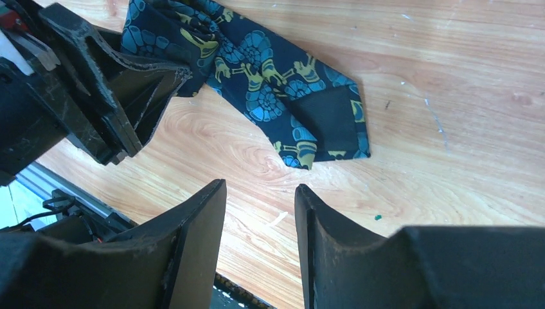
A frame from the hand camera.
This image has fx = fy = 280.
lens-to-spot at (256, 171) distance (inches)	10
the spot at (173, 106) depth beyond the spot at (524, 221) (inches)	5
the spot at (134, 208) distance from lens (inches)	15
